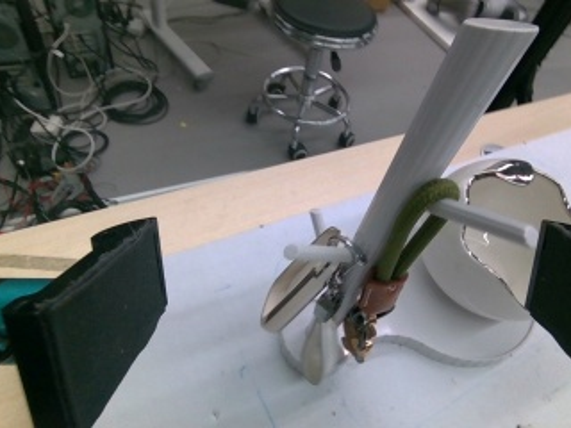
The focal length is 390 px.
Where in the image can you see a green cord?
(407, 236)

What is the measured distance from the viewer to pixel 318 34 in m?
1.061

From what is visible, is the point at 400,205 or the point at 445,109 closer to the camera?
the point at 445,109

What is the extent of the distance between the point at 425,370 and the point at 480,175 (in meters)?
0.161

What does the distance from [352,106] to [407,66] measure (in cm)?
50.7

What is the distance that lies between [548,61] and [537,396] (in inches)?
100.25

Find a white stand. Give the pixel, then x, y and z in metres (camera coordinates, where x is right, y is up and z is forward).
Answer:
(441,141), at (0.055, 0.025, 0.133)

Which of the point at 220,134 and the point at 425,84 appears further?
the point at 425,84

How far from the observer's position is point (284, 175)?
1.453 ft

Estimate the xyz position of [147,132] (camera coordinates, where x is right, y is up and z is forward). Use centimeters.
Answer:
(-46.3, 27.4, 132.9)

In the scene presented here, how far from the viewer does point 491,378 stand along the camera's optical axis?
30.8 centimetres

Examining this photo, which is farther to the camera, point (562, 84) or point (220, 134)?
point (562, 84)

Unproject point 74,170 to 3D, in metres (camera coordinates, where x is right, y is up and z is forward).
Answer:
(-0.611, 0.127, 1.154)

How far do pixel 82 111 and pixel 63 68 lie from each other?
0.212 m

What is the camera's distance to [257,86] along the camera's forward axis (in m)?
1.586

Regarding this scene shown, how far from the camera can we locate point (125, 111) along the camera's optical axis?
4.476ft

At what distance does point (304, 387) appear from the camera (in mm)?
286

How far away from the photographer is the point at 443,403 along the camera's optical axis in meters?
0.292

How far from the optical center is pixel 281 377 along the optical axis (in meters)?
0.289
